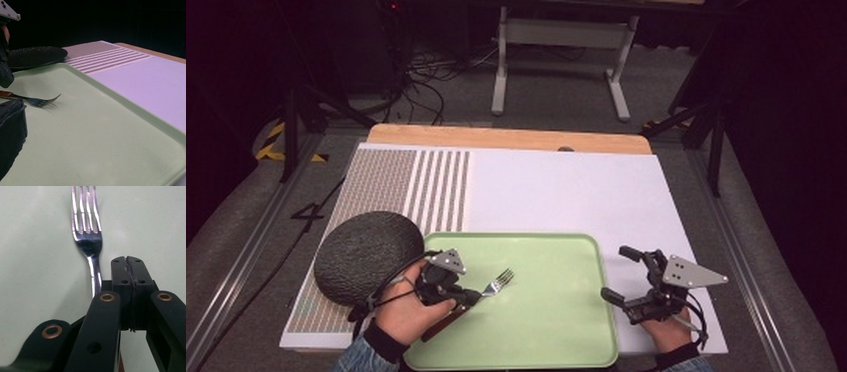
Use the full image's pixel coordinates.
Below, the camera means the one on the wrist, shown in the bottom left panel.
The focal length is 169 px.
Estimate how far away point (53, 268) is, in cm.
13.1
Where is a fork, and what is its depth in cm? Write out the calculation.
Location: (87, 243)
Endpoints: (75, 242), (101, 238)
Size in the image = sqrt((101 - 75)^2 + (242 - 238)^2) = 26 px
True size: about 2.3 cm
Distance from the camera = focal length * true size / size in the image = 169 * 2.3 / 26 = 14.9 cm
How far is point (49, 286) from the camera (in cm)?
12.6
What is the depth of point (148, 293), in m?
0.082
